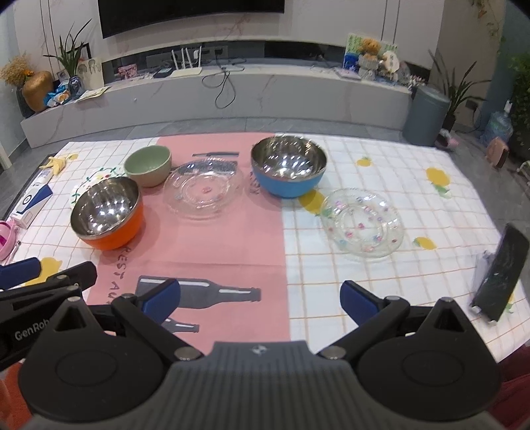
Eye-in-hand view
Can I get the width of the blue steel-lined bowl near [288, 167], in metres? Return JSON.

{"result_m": 0.124}

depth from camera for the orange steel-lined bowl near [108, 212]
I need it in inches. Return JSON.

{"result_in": 14.0}

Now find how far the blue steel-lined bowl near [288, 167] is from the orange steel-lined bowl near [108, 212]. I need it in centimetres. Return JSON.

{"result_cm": 31.9}

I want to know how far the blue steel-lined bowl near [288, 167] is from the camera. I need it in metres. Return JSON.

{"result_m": 0.425}

